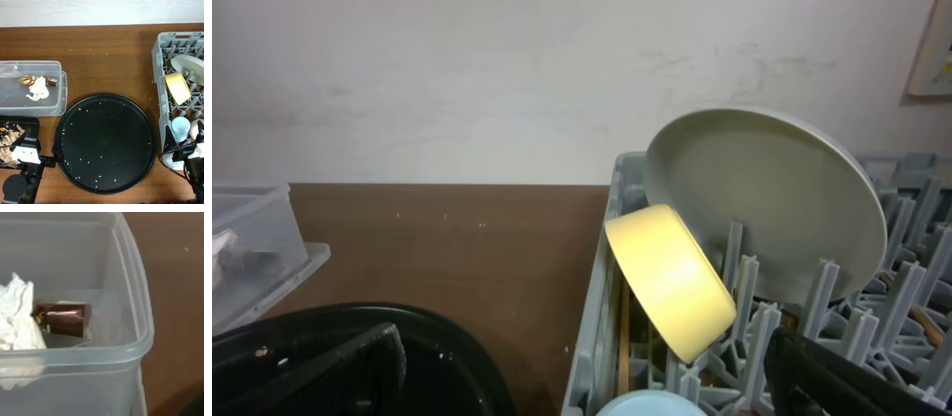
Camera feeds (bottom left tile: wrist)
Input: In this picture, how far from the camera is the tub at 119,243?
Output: Roughly 31.7 cm.
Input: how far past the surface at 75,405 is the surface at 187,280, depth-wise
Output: Roughly 24.4 cm.
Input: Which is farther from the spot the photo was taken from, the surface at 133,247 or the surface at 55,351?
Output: The surface at 133,247.
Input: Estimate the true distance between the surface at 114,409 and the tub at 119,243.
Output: Roughly 12.2 cm.
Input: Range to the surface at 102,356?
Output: Roughly 21.5 cm.
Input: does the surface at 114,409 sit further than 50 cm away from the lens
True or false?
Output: False.
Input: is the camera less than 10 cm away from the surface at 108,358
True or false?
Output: False.
